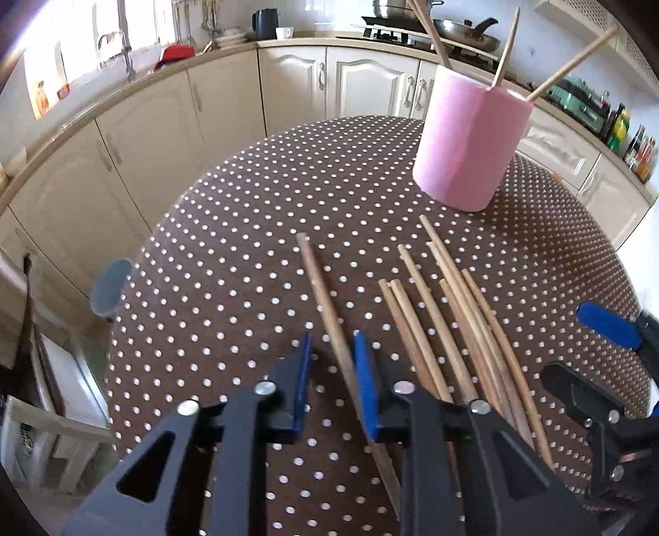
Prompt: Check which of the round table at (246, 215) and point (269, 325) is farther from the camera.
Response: The round table at (246, 215)

